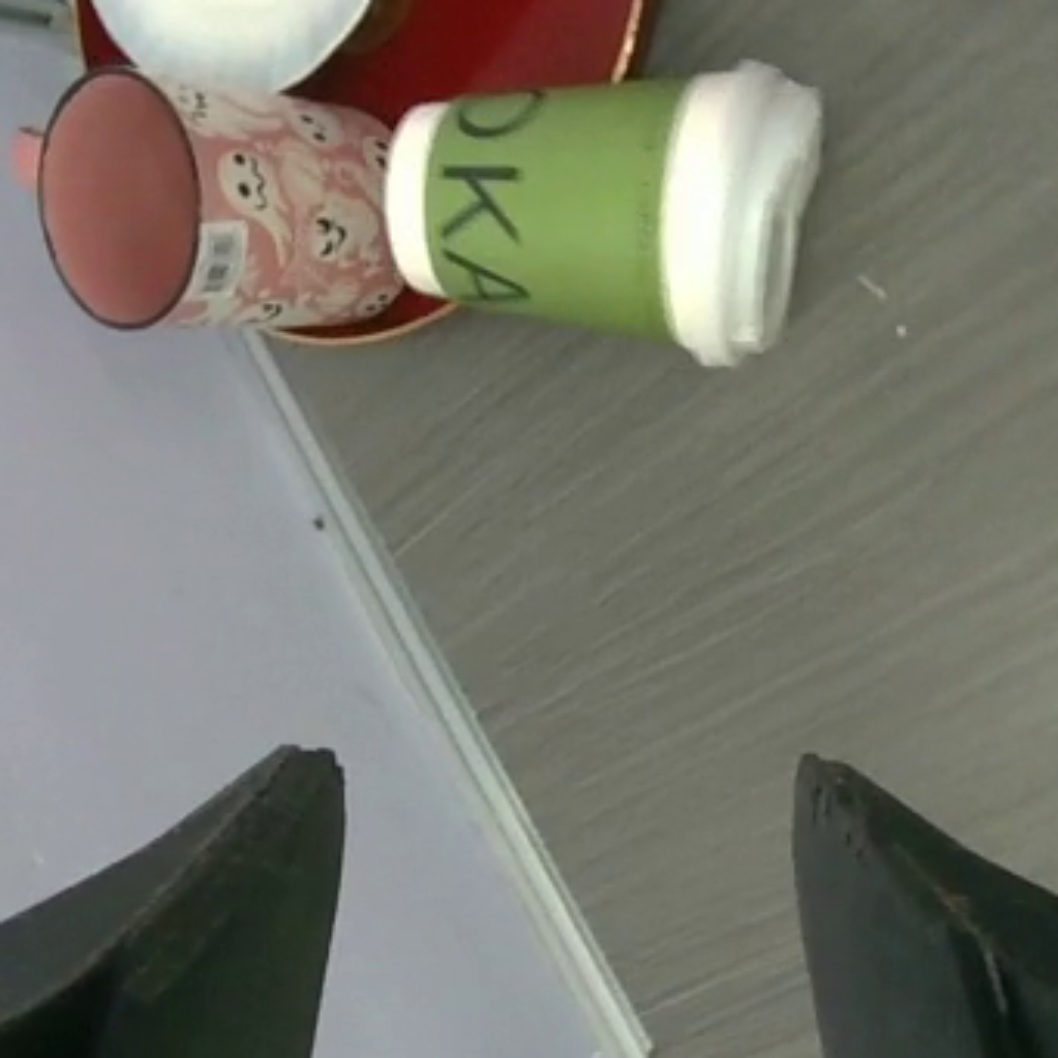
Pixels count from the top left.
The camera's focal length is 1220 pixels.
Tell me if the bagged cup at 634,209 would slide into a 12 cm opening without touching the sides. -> Yes.
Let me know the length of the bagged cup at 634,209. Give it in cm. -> 12.8 cm.
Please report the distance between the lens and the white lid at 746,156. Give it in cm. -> 33.7 cm.
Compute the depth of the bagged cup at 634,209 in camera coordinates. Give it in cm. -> 34.5 cm.
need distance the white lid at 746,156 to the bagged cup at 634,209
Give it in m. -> 0.034 m.
